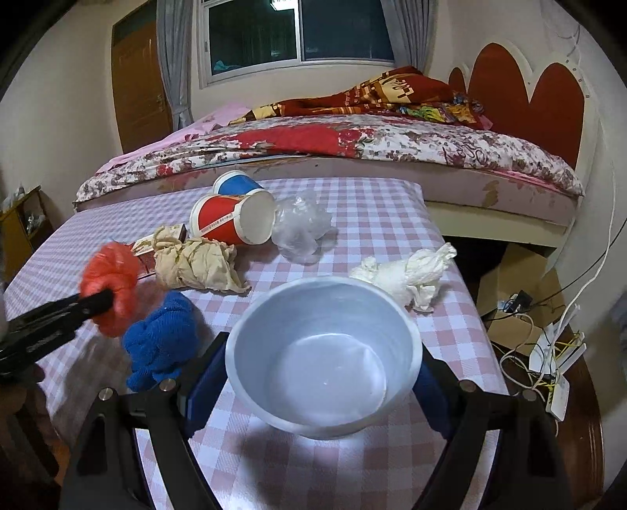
what is distance of the bed at (353, 145) to the camera
In cm, please. Number only.
=> 47.2
what is distance of the white tissue wad at (407, 270) to the camera
In cm, please. Number only.
=> 17.1
what is distance of the blue paper cup at (238, 184) to the camera
In cm, please. Number only.
=> 30.4
what is distance of the point at (285, 323) to the camera
In cm, please. Number only.
=> 12.9
what is distance of the point at (472, 223) to the camera
In cm, please. Number only.
=> 54.9
what is distance of the point at (251, 81) to the camera
In cm, please. Number only.
=> 145.3
distance from camera to the point at (506, 198), in cm? Number only.
=> 47.6
